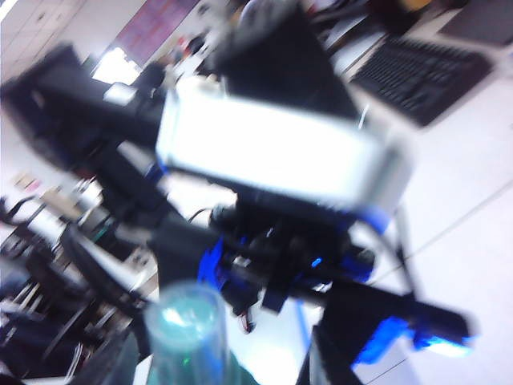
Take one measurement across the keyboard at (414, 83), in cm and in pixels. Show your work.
Real size ≈ 13.8 cm
Opposite edges: (398, 110), (439, 44)
Size in the image = sqrt((439 - 398)^2 + (110 - 44)^2) = 78 px
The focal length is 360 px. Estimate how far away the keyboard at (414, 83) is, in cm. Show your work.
Distance from the camera = focal length * real size / size in the image = 360 * 13.8 / 78 = 63.7 cm
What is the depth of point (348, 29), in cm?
110.3
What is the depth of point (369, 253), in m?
0.169
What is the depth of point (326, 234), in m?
0.161
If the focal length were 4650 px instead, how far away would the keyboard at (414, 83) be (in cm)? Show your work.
Distance from the camera = focal length * real size / size in the image = 4650 * 13.8 / 78 = 822.7 cm
